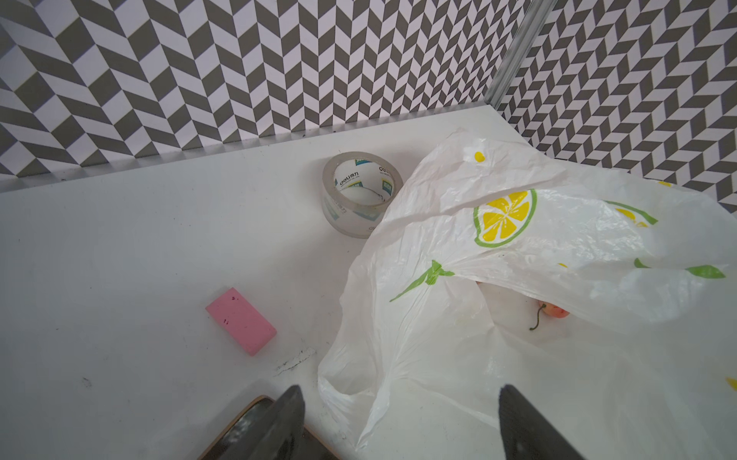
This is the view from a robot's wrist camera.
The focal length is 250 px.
Query: Would the pink block at (231,310) appear on the left or right if this photo were shown unmirrored?
Result: left
Query: Sweeping your eyes across the image from right to left, which do you reach first, the grey tape roll or the pink block at (231,310)?
Result: the grey tape roll
Query: If this photo were printed across a two-page spread, which page would the white plastic bag at (615,245) be on, right or left?
Result: right
Query: For someone facing the lens head-on, which arm, right or left, could reach the white plastic bag at (615,245) without crossing their body?
Result: left
